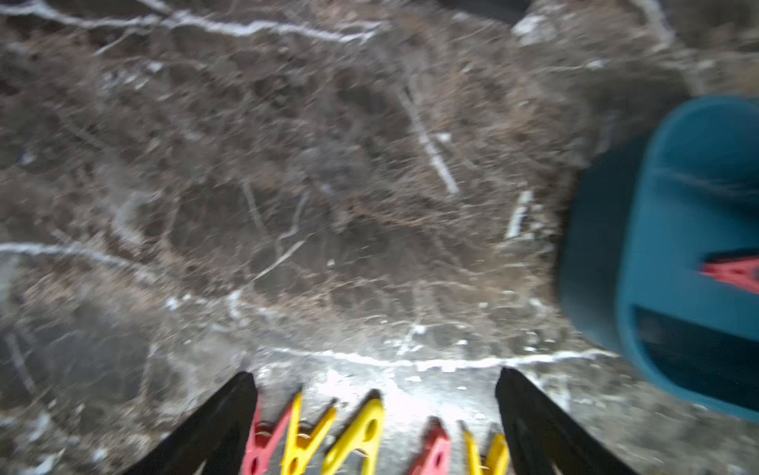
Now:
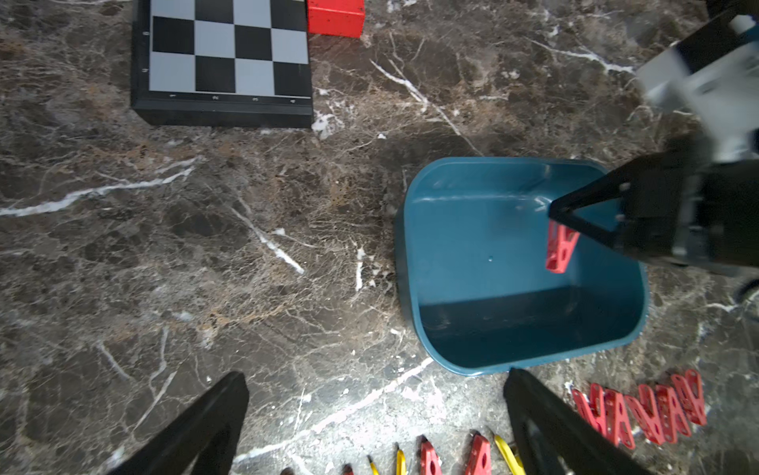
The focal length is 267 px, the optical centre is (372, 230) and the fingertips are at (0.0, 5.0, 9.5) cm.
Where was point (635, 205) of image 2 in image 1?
out of view
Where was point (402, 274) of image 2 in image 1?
[589, 243]
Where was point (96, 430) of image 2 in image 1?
[223, 264]
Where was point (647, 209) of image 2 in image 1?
out of view
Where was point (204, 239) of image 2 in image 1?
[365, 116]
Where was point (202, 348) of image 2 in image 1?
[333, 228]
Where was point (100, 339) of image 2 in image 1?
[247, 178]
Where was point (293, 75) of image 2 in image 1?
out of view
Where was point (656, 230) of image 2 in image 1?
out of view
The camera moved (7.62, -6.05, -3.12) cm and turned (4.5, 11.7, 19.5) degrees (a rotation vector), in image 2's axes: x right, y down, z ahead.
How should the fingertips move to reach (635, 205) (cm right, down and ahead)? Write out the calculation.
Match in image 1: out of view, so can't triangulate
Depth: about 16.3 cm
Right of the camera: about 16.2 cm
Down from the camera: about -1.4 cm
From the fingertips = (right, down, depth) - fingertips = (16.2, -1.4, 16.3) - (0.0, 5.0, 9.5) = (16.2, -6.4, 6.8) cm
Between the fingers? no
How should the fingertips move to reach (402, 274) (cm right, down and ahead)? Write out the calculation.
Match in image 1: (589, 243)
Lens distortion: small
With the camera's turn undone = (589, 243) rotated by (-4.5, -11.7, -19.5) degrees = (507, 205)
Shift in x = 507 - 402 = 105 px
Pixels from centre = 507 - 372 = 135 px
Depth = (focal length * move right - pixels from centre * move ahead) / shift = (267 * 7.62 - 135 * (-3.12)) / 105 = (2034.54 - (-421.2)) / 105 = 2455.74 / 105 = 23.4 cm
Right of the camera: about 2.6 cm
Down from the camera: about 3.6 cm
From the fingertips = (right, down, depth) - fingertips = (2.6, 3.6, 23.4) - (0.0, 5.0, 9.5) = (2.6, -1.4, 13.9) cm
Between the fingers? no
